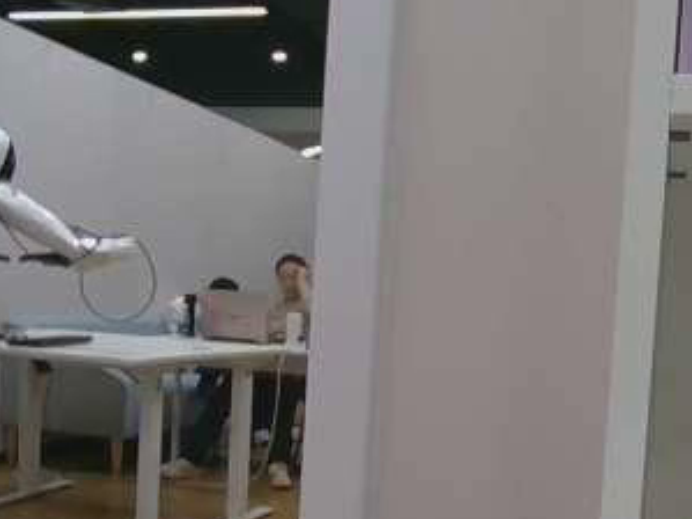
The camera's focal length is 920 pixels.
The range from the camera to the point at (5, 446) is 14.6 ft.
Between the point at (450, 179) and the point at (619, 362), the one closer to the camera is the point at (619, 362).
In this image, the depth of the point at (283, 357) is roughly 12.8 ft.
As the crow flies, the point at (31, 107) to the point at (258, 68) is 8.0 ft.
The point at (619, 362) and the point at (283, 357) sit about 11.6 ft from each other.
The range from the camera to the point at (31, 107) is 15.4 ft.
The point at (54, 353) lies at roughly 10.1 ft from the camera.
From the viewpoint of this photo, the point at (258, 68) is 22.6 ft away.
